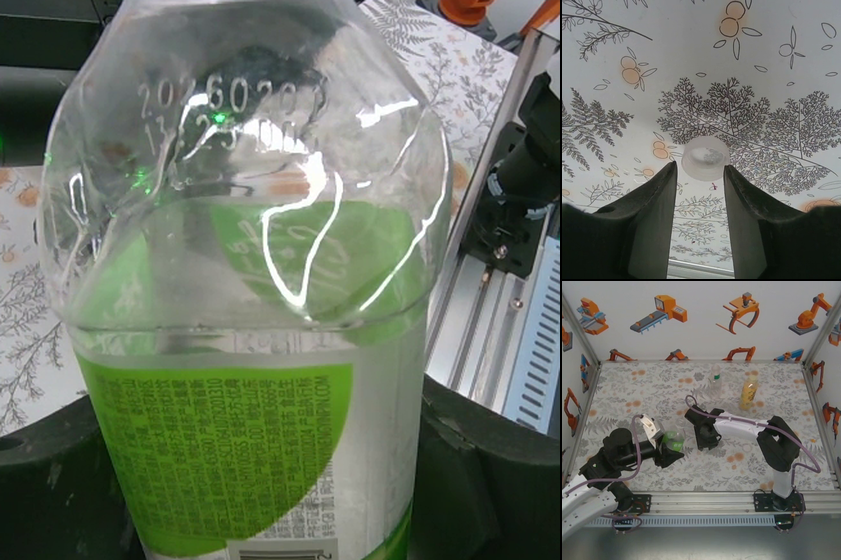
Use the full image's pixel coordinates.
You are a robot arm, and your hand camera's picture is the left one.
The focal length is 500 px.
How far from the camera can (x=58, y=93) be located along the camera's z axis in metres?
0.169

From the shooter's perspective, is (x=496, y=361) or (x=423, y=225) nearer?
(x=423, y=225)

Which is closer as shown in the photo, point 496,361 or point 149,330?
point 149,330

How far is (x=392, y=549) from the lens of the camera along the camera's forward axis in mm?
90

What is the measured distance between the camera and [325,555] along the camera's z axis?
83mm

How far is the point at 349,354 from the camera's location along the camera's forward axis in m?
0.068

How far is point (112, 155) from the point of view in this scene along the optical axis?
77 mm

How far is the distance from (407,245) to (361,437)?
0.029m

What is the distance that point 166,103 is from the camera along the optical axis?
0.248 feet

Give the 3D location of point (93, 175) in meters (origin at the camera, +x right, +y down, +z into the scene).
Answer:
(-0.029, -0.016, 0.077)

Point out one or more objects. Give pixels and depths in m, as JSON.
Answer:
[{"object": "green-labelled bottle", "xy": [257, 300], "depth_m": 0.067}]

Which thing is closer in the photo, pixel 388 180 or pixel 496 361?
pixel 388 180

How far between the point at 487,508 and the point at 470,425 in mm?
20

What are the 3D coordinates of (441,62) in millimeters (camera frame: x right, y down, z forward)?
(196, -265, 613)

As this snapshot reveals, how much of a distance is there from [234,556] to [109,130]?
0.072m

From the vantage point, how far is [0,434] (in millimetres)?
326

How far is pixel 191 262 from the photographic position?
2.72 inches

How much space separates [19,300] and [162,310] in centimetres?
35.1
